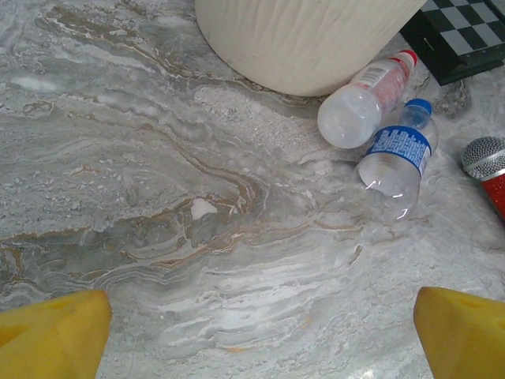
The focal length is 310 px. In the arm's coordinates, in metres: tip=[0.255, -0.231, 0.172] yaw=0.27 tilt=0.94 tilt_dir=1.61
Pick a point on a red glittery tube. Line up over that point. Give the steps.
Red glittery tube: at (485, 166)
Going straight down, the gripper lands at: (197, 327)
Offset right in the picture ≈ 0.303 m
Offset up in the picture ≈ 0.170 m
Picture right, in the arm's axes = (cos(yaw), sin(yaw)) = (cos(0.27), sin(0.27)) = (0.964, 0.267)
Picture up, in the arm's axes = (-sin(yaw), cos(yaw)) = (-0.267, 0.964)
Move = offset right × picture right + offset up × picture up = 0.303 × (0.964, 0.267) + 0.170 × (-0.267, 0.964) = (0.247, 0.245) m
Goal = tip + move = (0.255, -0.231) + (0.247, 0.245) = (0.502, 0.014) m
Length of the move = √(0.247² + 0.245²) = 0.348 m
Already lined up (within 0.02 m)? 0.348 ≥ 0.02, so no
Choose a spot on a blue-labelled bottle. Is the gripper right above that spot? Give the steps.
Blue-labelled bottle: at (396, 154)
Going straight down, the gripper lands at: (197, 327)
Offset right in the picture ≈ 0.158 m
Offset up in the picture ≈ 0.144 m
Picture right, in the arm's axes = (cos(yaw), sin(yaw)) = (cos(0.27), sin(0.27)) = (0.964, 0.267)
Picture up, in the arm's axes = (-sin(yaw), cos(yaw)) = (-0.267, 0.964)
Move = offset right × picture right + offset up × picture up = 0.158 × (0.964, 0.267) + 0.144 × (-0.267, 0.964) = (0.114, 0.181) m
Goal = tip + move = (0.255, -0.231) + (0.114, 0.181) = (0.369, -0.050) m
Length of the move = √(0.114² + 0.181²) = 0.214 m
Lined up (within 0.02 m)? 0.214 ≥ 0.02, so no
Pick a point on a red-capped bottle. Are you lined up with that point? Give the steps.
Red-capped bottle: at (364, 101)
Going straight down, the gripper lands at: (197, 327)
Offset right in the picture ≈ 0.127 m
Offset up in the picture ≈ 0.190 m
Picture right, in the arm's axes = (cos(yaw), sin(yaw)) = (cos(0.27), sin(0.27)) = (0.964, 0.267)
Picture up, in the arm's axes = (-sin(yaw), cos(yaw)) = (-0.267, 0.964)
Move = offset right × picture right + offset up × picture up = 0.127 × (0.964, 0.267) + 0.190 × (-0.267, 0.964) = (0.072, 0.217) m
Goal = tip + move = (0.255, -0.231) + (0.072, 0.217) = (0.327, -0.014) m
Length of the move = √(0.072² + 0.217²) = 0.229 m
Lined up (within 0.02 m)? 0.229 ≥ 0.02, so no
